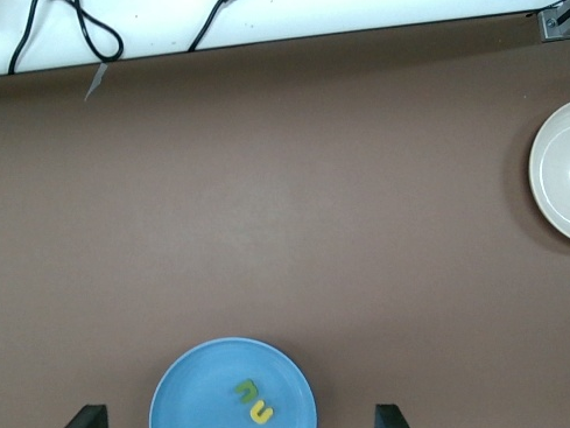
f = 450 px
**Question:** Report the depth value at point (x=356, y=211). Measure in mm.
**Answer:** 584 mm

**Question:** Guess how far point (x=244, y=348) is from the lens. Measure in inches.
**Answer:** 21.2 in

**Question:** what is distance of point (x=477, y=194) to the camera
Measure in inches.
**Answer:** 23.5 in

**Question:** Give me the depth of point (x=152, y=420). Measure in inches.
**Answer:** 20.3 in

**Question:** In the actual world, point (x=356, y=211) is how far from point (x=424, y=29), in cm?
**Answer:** 26.5 cm

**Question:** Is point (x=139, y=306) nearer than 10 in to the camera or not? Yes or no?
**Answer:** No

